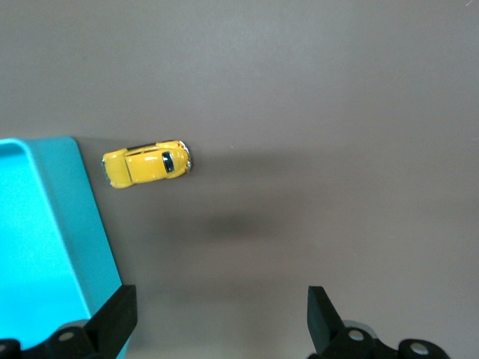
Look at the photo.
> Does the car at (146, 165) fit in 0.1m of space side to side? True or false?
True.
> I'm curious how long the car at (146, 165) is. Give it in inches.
About 4in.
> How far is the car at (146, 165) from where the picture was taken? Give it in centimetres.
About 35cm.
